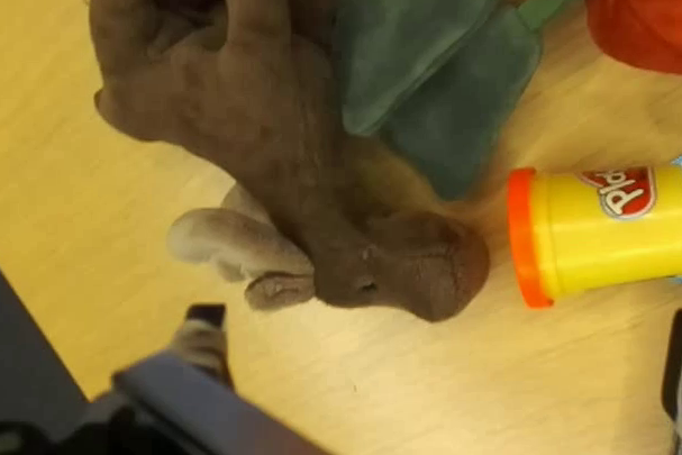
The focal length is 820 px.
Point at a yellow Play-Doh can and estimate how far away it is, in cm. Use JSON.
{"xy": [602, 224], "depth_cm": 26.6}
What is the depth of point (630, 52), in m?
0.244
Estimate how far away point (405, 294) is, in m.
0.299
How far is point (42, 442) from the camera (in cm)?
10.2
